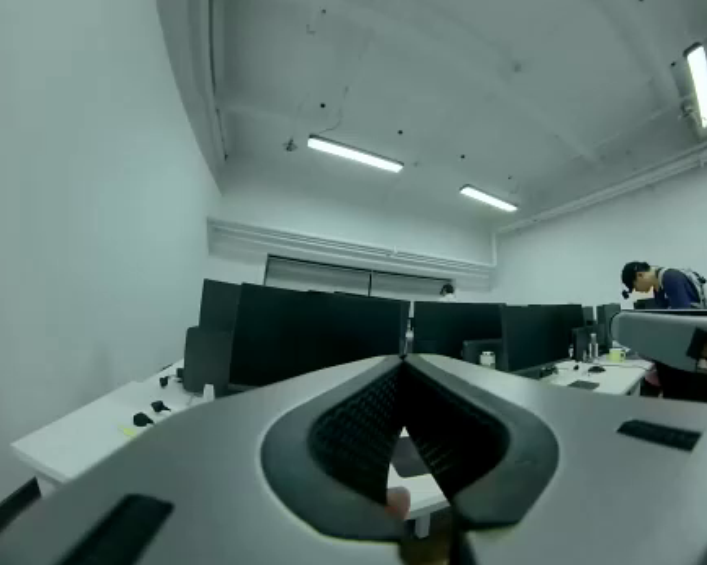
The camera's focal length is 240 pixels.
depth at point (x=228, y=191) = 3.51 meters.
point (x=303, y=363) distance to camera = 0.78 meters.
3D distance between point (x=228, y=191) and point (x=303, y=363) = 3.61 meters.
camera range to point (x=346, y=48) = 1.76 meters.
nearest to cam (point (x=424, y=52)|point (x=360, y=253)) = Point (x=424, y=52).
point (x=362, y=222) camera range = 3.99 meters.
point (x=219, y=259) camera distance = 3.63 meters.
